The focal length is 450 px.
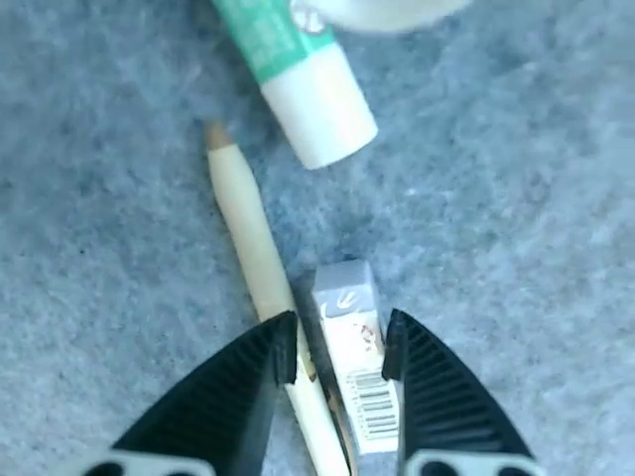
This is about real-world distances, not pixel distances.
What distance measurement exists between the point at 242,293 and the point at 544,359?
0.10 m

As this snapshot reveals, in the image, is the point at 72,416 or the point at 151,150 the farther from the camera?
the point at 72,416

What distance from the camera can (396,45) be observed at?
4.19 inches

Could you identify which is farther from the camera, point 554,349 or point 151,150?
point 554,349

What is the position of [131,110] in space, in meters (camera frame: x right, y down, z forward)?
(-0.050, -0.032, 0.113)

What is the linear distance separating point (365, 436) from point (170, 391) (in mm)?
67

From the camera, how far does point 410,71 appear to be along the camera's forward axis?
10.9 centimetres

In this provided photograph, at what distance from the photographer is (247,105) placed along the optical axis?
0.368ft

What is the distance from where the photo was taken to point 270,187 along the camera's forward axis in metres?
0.12

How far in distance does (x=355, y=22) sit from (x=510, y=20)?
0.04 m

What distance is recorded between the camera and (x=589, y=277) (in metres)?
0.13

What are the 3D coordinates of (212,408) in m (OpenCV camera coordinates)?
(-0.023, 0.034, 0.089)

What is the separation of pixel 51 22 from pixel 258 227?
0.07 metres

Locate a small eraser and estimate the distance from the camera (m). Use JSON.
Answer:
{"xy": [352, 362], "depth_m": 0.123}

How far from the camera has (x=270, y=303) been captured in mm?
127

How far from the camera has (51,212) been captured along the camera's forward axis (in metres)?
0.12

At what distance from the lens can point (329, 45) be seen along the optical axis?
93 millimetres

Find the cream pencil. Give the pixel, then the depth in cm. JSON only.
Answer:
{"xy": [247, 239], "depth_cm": 12.0}

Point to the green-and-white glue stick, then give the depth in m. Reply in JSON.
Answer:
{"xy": [293, 70], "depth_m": 0.093}

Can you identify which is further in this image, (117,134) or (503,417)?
(117,134)
